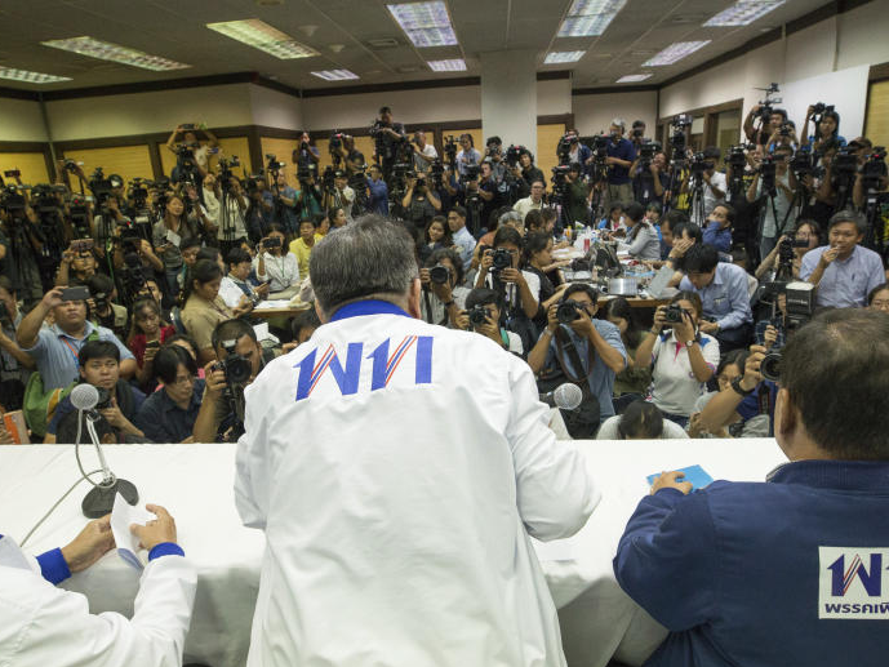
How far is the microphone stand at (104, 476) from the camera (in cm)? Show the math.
Opposite edges: (81, 412), (114, 503)
True size parallel to the image plane ≈ 22.3 cm
Size in the image = sqrt((114 - 81)^2 + (503 - 412)^2) = 97 px
Focal length ≈ 630 px
Distance from the camera = focal length * true size / size in the image = 630 * 22.3 / 97 = 144.8 cm
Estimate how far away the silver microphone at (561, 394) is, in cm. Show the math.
Opposite edges: (540, 396), (583, 396)
True size parallel to the image plane ≈ 9.6 cm
Size in the image = 583 - 540 = 43 px
Distance from the camera = focal length * true size / size in the image = 630 * 9.6 / 43 = 140.7 cm
